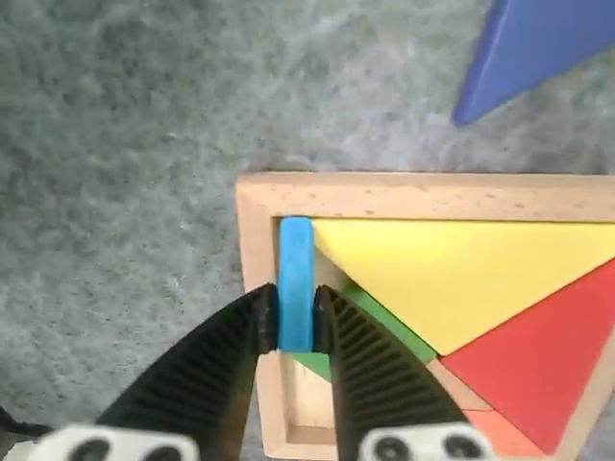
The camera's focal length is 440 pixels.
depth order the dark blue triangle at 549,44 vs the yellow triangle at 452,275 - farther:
yellow triangle
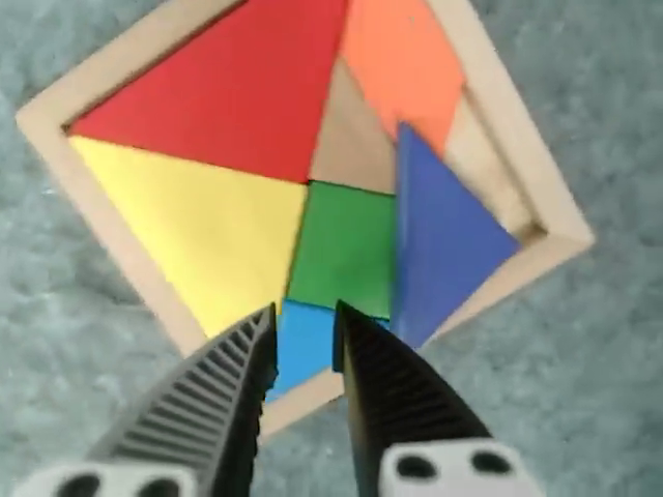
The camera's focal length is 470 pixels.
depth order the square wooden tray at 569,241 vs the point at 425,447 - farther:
square wooden tray at 569,241
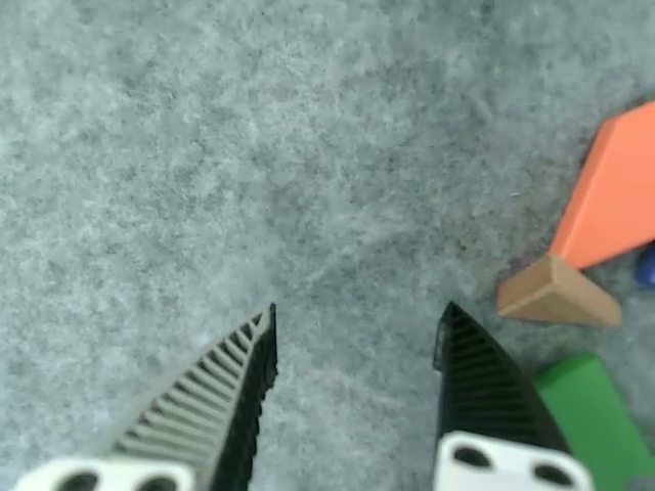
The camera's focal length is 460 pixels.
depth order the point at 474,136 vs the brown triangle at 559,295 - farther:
point at 474,136
